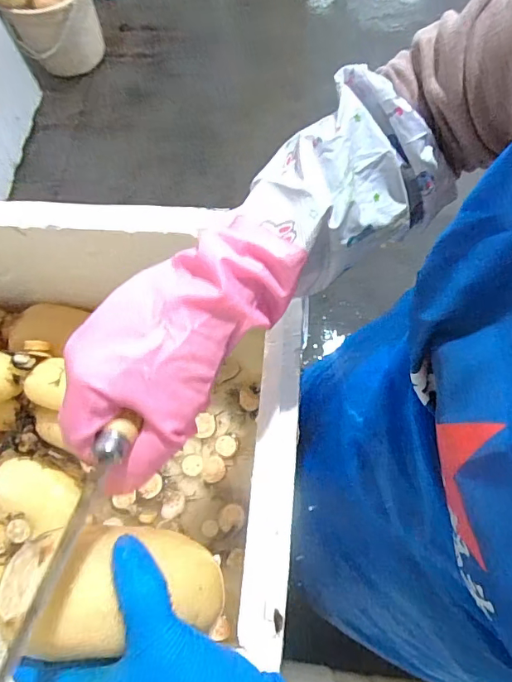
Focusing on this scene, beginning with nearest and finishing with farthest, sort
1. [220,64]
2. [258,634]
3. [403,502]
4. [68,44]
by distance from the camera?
[403,502], [258,634], [68,44], [220,64]

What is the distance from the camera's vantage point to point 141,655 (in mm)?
238

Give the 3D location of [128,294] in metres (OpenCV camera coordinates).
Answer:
(-0.077, -0.029, 0.290)

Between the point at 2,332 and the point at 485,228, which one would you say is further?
the point at 2,332

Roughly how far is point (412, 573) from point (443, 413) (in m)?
0.14

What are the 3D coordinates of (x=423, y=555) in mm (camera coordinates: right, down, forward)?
(106, 134, 296)

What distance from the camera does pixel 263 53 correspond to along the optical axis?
184.1 cm

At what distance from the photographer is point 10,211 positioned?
0.48m

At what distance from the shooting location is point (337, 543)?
41.8 cm

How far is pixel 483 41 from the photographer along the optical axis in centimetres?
23.7

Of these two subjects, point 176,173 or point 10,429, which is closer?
point 10,429

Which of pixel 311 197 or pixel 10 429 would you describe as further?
pixel 10 429

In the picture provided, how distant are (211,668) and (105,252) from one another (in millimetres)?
386

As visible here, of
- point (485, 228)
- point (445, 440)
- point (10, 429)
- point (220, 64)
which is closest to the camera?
point (485, 228)

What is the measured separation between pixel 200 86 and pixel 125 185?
1.651 ft

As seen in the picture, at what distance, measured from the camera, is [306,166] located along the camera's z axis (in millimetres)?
276

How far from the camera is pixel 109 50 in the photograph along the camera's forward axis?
1726 millimetres

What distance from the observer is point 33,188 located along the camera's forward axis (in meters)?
1.64

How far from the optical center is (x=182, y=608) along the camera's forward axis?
26.6 cm

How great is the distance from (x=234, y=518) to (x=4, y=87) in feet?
4.99

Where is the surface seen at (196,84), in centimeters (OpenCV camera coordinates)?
(-23.5, -102.5, 186.9)

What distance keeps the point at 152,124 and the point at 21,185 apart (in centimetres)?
54.4

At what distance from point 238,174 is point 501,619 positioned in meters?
2.02
